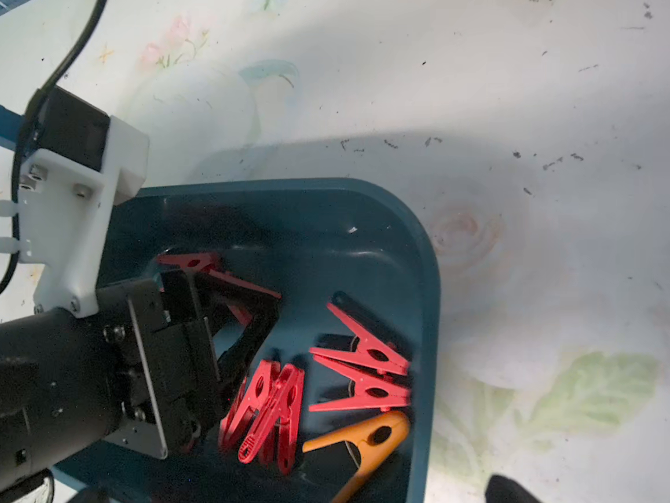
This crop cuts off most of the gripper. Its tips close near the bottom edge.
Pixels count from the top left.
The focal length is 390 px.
the orange clothespin at x=361, y=433 from gripper fingertips = 121 mm
